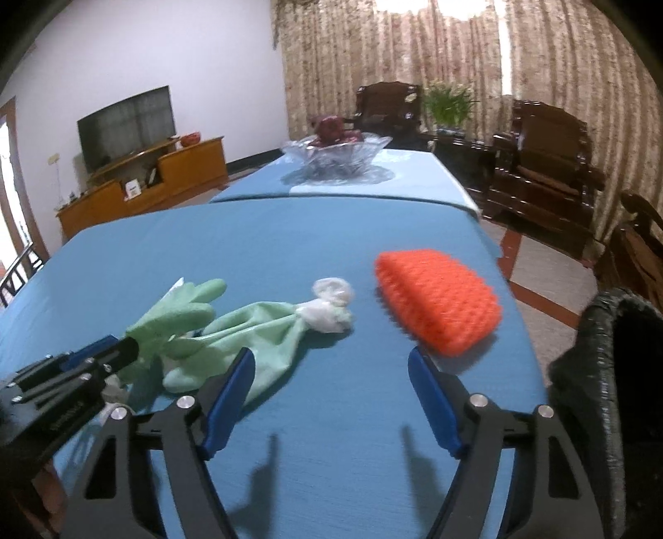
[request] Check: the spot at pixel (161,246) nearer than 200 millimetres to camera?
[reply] nope
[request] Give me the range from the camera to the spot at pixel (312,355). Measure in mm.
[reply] 188 millimetres.
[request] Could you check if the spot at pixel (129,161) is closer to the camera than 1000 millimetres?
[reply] nope
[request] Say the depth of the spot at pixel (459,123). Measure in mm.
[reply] It's roughly 1498 millimetres from the lens.
